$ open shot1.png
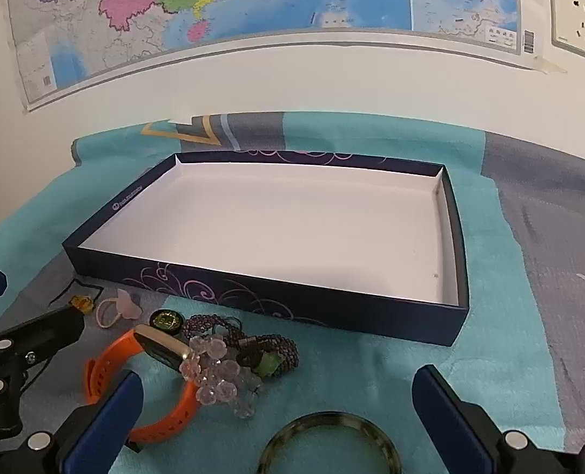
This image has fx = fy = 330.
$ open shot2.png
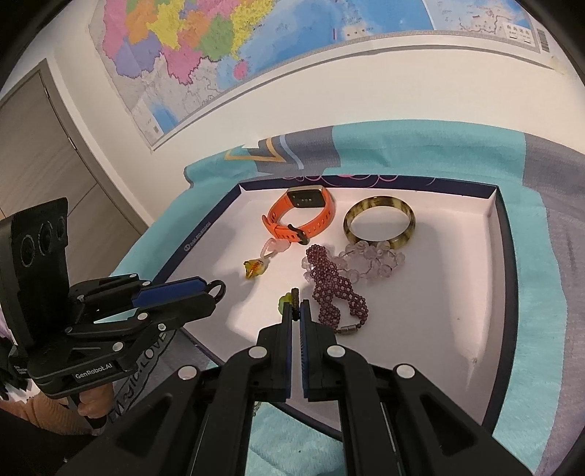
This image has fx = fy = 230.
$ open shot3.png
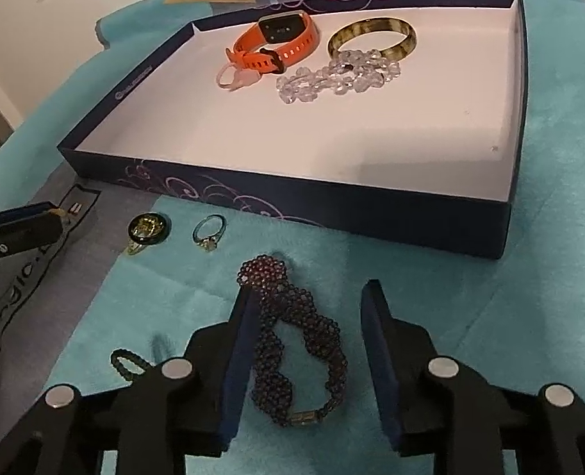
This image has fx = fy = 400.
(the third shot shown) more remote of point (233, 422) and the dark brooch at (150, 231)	The dark brooch at (150, 231)
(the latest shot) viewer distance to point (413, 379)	79 millimeters
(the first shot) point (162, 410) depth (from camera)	145 millimeters
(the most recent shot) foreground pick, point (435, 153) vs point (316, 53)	Point (435, 153)
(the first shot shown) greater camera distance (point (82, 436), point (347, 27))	Point (347, 27)
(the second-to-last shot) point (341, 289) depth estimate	146 millimeters
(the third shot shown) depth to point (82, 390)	160 millimeters
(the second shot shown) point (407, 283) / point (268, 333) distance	99 millimeters
